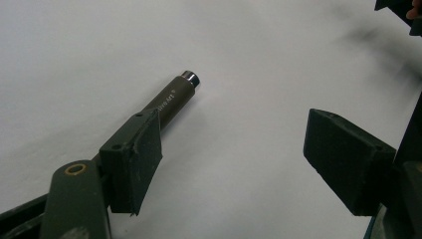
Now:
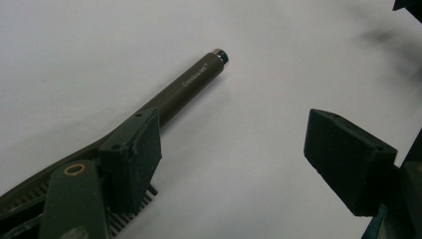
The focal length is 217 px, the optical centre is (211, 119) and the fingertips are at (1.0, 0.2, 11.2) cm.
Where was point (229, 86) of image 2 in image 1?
[204, 107]
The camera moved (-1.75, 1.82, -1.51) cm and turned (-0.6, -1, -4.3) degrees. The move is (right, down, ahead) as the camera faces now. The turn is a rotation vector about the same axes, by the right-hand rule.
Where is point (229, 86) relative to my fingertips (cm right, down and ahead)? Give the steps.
Match in image 1: (204, 107)
Lens distortion: small
Corrected for the turn = (204, 107) rotated by (0.6, 1, 4.3) degrees = (209, 104)
Shift in x = 209 - 229 = -20 px
Pixels from centre = 209 - 211 = -2 px
Depth = (focal length * move right - pixels from centre * move ahead) / shift = (217 * (-1.75) - (-2) * (-1.51)) / (-20) = (-379.75 - 3.02) / (-20) = -382.77 / (-20) = 19.1 cm
Right of the camera = (x - centre x) * depth / focal length = (229 - 211) * 19.1 / 217 = 1.6 cm
Down from the camera = (y - centre y) * depth / focal length = (86 - 119) * 19.1 / 217 = -2.9 cm
From the fingertips = (right, down, depth) - fingertips = (1.6, -2.9, 19.1) - (1.0, 0.2, 11.2) = (0.6, -3.1, 7.9) cm
Between the fingers? no
